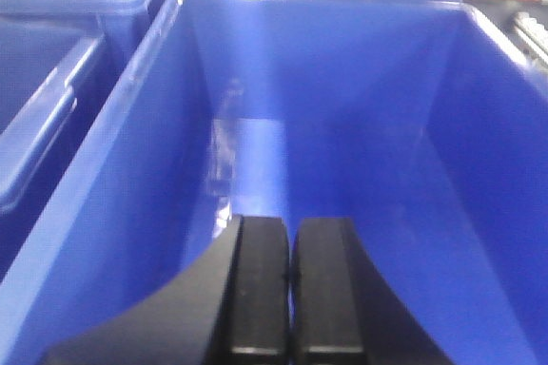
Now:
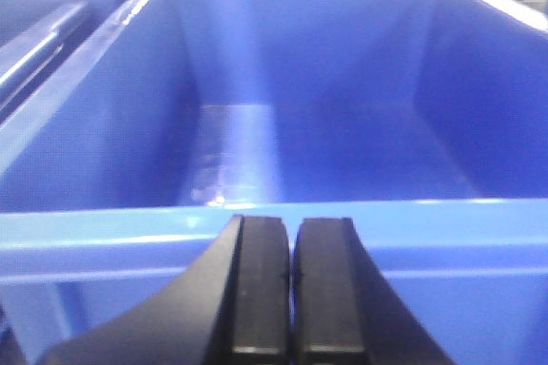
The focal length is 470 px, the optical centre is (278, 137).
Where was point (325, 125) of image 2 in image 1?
[335, 152]
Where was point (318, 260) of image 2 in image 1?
on the gripper
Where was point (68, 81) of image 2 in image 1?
[86, 174]
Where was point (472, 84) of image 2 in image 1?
[484, 135]
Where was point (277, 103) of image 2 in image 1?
[288, 119]
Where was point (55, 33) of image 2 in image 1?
[72, 87]
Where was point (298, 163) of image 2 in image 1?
[305, 196]
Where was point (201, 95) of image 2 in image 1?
[213, 108]
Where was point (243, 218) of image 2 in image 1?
on the gripper
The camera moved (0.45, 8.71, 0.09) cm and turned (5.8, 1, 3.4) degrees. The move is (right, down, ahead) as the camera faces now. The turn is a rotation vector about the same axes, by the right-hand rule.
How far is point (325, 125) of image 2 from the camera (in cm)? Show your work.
Match in image 1: (335, 152)
Lens distortion: small
Corrected for the turn = (335, 152) rotated by (-5.8, -1, -3.4) degrees = (329, 197)
Shift in y = 197 - 125 = 72 px
Pixels from centre = 197 - 137 = 60 px
Depth = (focal length * move down - pixels from centre * move ahead) / shift = (470 * 8.71 - 60 * 0.09) / 72 = (4093.7 - 5.4) / 72 = 4088.3 / 72 = 56.8 cm
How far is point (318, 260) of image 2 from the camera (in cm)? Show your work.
Match in image 1: it moves with the camera, so can't triangulate
Depth by eye ~ 9.4 cm
